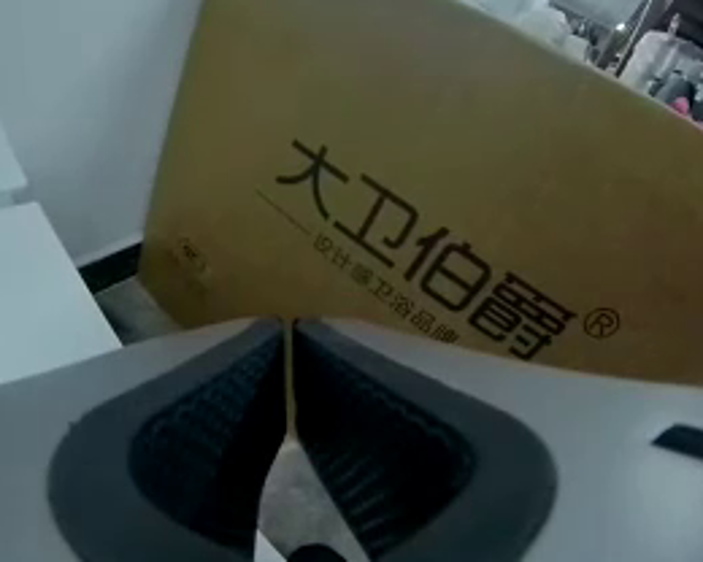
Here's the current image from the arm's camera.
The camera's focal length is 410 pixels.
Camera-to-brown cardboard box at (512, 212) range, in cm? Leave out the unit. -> 36.0
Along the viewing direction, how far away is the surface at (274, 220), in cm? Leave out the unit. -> 49.0
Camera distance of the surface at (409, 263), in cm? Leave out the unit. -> 42.9
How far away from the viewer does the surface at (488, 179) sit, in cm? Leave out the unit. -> 35.5
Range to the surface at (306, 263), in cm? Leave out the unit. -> 49.5
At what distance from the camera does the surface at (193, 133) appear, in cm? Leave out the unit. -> 50.2
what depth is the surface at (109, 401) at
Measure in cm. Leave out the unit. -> 7.3
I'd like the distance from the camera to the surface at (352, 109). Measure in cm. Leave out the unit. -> 38.0
